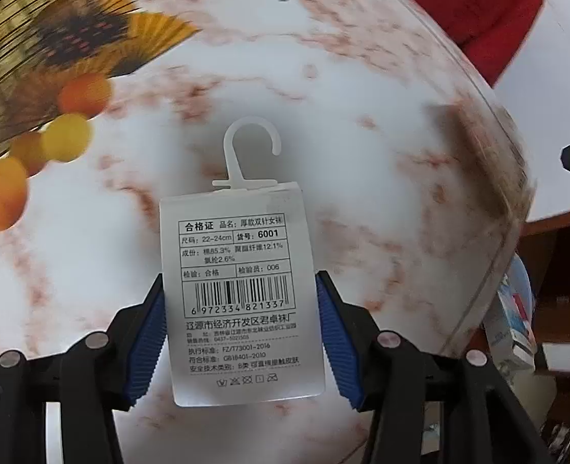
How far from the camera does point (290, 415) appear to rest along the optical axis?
0.680 feet

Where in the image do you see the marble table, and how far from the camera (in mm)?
(369, 186), 251 mm

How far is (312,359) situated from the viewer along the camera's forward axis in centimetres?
12.1

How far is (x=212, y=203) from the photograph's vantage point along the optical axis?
0.367 feet

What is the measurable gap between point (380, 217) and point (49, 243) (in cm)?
25.1

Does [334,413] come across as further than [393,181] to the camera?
No

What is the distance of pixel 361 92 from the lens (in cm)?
26.3

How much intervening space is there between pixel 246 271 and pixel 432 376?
2.87 inches

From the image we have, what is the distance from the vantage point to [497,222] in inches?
11.88

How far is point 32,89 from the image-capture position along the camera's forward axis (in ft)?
0.560

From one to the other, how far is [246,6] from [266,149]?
153 mm

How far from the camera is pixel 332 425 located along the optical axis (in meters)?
0.216

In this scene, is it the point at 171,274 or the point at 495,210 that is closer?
the point at 171,274

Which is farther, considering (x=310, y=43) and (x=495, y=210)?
(x=495, y=210)

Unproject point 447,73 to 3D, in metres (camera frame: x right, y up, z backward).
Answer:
(0.209, 0.185, -0.312)

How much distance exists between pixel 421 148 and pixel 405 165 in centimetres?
3.1

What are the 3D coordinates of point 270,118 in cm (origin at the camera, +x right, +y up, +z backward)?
(-1.0, 8.7, -23.1)

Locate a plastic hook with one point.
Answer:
(232, 157)

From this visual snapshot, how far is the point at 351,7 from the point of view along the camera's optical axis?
280mm
